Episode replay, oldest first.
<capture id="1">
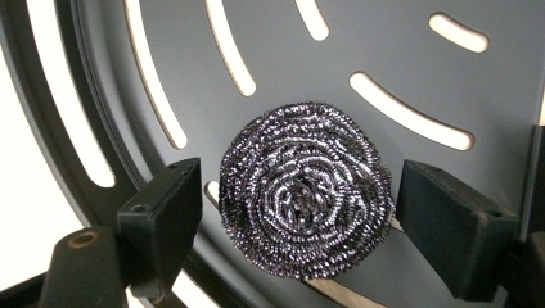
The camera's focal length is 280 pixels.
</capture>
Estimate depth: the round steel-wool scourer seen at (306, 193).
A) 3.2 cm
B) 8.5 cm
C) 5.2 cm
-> B)
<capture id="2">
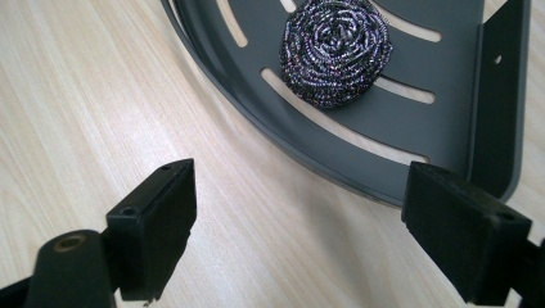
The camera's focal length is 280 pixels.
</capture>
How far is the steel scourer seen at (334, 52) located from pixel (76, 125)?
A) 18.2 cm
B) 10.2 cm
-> A)
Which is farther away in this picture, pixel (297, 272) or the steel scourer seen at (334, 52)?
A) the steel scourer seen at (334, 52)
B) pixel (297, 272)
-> B)
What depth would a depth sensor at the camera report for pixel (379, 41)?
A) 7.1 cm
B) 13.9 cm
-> B)
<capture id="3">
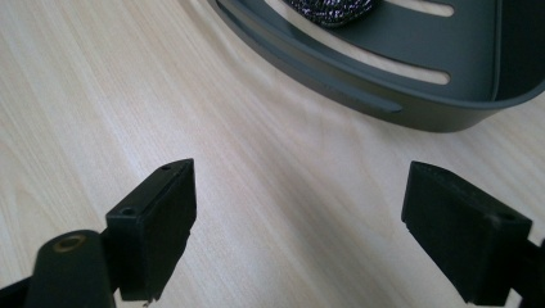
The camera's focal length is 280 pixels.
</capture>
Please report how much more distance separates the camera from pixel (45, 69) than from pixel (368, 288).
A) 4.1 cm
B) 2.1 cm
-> A)
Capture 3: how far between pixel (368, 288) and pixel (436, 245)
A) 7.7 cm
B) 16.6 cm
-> A)
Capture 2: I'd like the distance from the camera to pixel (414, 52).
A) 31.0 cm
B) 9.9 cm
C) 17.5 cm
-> C)
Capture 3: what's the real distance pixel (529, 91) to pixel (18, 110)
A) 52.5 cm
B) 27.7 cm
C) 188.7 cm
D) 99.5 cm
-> B)
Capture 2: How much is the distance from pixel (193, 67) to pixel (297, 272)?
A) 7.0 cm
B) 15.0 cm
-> B)
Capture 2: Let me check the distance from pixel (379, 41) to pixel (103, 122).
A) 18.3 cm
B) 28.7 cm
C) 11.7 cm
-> A)
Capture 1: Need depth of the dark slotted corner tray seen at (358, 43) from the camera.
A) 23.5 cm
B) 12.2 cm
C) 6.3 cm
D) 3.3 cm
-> B)
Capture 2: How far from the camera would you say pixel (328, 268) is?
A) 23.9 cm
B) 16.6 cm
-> B)
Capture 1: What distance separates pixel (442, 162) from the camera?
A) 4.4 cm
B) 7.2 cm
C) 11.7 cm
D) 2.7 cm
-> C)
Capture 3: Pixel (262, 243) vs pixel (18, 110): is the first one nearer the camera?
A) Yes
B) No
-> A)
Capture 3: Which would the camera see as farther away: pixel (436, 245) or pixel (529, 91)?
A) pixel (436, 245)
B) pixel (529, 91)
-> B)
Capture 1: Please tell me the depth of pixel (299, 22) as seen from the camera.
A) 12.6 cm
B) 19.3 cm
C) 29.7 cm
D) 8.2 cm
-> A)
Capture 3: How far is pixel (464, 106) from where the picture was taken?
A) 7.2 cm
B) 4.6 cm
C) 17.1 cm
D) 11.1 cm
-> D)
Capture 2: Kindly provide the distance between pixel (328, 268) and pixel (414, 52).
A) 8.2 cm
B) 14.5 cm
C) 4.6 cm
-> B)
